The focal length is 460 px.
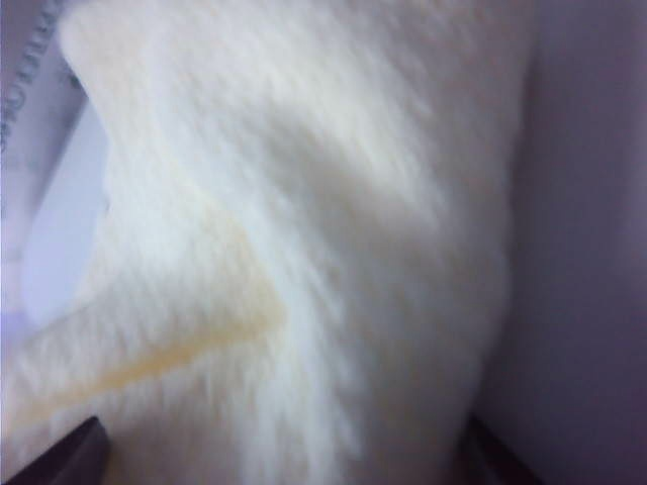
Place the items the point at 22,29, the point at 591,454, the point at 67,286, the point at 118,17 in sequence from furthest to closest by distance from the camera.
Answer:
the point at 22,29
the point at 67,286
the point at 118,17
the point at 591,454

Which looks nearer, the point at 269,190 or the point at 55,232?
the point at 269,190

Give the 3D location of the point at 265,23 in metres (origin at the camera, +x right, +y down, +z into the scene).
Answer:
(-0.016, -0.054, 0.116)

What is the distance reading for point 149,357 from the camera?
11.0 cm

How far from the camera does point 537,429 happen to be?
0.315 feet

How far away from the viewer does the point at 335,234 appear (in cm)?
9.7

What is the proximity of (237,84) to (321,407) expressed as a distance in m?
0.081

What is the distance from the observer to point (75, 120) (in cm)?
37.1

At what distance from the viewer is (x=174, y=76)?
12.7cm

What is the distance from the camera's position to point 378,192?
100 mm

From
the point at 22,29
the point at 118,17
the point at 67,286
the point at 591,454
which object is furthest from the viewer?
the point at 22,29

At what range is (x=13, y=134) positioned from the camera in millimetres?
357

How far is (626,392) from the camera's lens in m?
0.088

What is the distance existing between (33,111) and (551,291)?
0.393 meters

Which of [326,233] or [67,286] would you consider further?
[67,286]

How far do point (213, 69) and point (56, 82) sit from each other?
1.009ft

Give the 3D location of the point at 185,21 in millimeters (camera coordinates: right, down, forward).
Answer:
(-40, -61, 129)

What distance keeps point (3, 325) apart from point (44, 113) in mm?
202

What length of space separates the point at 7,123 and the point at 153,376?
0.350m

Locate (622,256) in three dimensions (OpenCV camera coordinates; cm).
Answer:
(6.0, 0.3, 9.5)

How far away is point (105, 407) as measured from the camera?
0.107 m

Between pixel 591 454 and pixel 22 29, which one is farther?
pixel 22 29
